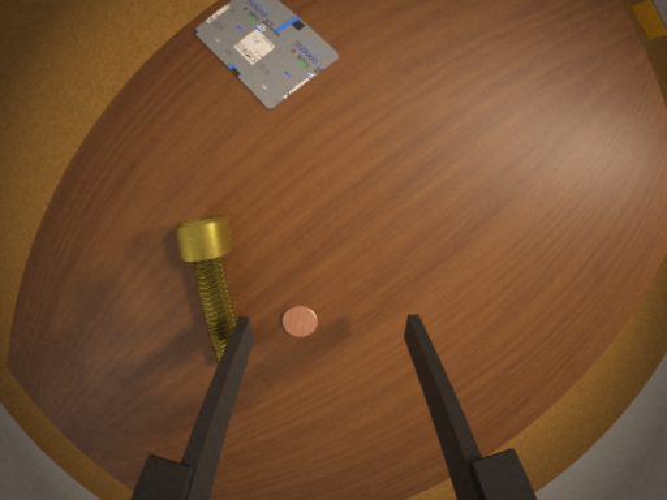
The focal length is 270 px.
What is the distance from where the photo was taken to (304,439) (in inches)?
8.06

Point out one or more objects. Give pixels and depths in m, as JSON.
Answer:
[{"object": "bolt", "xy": [210, 272], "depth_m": 0.139}, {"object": "card", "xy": [266, 47], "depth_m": 0.129}, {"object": "coin", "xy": [300, 320], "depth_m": 0.171}]

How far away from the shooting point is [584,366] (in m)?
0.22

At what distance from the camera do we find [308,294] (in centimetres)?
16.9

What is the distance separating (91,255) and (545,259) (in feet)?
1.19

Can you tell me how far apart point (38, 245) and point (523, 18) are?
46.7 cm

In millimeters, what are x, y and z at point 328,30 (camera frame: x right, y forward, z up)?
(-3, 129, 134)

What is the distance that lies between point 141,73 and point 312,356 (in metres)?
0.23

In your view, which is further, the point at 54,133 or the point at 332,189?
the point at 54,133

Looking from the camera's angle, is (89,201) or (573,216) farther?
(573,216)

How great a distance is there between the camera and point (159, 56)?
0.12 m

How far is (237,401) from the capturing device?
0.621ft

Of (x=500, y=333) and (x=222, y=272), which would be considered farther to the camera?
(x=500, y=333)

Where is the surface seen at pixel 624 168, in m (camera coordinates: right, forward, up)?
(0.312, 0.161, 0.087)

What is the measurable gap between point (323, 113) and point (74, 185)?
19.5 centimetres

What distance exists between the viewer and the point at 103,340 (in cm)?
17.0

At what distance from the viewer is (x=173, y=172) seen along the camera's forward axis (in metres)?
0.14

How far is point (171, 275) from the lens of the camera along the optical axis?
0.16m
